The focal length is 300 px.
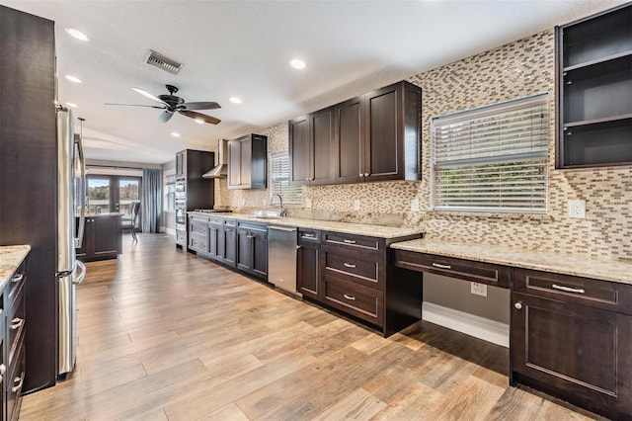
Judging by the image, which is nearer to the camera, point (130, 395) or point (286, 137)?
point (130, 395)

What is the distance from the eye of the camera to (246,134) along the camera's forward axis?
558cm

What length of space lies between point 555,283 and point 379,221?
6.02 ft

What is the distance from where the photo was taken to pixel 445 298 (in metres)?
2.80

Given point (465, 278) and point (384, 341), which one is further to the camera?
point (384, 341)

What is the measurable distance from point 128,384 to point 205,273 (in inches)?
114

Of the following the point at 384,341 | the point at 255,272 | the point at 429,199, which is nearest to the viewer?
the point at 384,341

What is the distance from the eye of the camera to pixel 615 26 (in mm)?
1893

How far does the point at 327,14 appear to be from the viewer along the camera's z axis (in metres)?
2.17

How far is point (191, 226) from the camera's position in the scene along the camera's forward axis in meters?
6.43

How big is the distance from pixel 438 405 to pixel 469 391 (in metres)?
0.27

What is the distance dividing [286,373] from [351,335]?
2.48 feet

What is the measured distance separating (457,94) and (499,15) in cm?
73

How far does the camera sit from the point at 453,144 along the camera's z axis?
9.22 ft

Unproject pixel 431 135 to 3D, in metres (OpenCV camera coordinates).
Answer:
(1.12, -0.73, 2.93)

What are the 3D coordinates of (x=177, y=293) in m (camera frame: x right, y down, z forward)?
(-1.72, 1.02, 3.73)

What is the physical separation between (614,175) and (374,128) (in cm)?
180

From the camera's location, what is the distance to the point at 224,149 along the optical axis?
257 inches

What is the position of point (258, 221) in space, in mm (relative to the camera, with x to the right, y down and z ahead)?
(-809, 159, 4223)

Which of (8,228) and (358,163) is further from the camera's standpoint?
(358,163)

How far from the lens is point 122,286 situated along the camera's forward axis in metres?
4.02

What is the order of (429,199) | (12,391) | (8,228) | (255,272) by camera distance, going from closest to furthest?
(12,391), (8,228), (429,199), (255,272)

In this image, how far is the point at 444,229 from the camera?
9.34 ft
